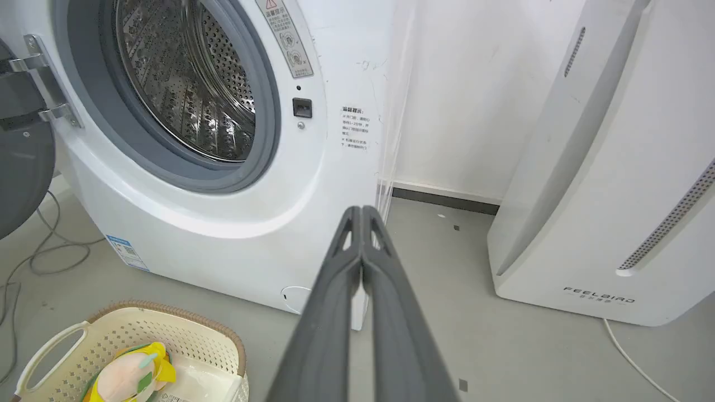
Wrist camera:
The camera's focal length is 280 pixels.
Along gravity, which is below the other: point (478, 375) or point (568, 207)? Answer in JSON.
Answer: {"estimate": "point (478, 375)"}
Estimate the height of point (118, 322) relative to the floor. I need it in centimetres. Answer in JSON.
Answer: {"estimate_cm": 12.4}
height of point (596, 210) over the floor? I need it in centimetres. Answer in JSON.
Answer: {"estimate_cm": 32.1}
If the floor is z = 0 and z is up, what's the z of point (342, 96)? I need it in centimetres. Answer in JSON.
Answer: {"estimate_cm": 51.1}
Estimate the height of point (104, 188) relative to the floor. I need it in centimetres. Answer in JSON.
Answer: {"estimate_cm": 29.6}
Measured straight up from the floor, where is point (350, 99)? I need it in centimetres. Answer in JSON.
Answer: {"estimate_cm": 50.9}
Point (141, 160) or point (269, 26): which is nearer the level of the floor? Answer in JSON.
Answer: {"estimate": "point (141, 160)"}
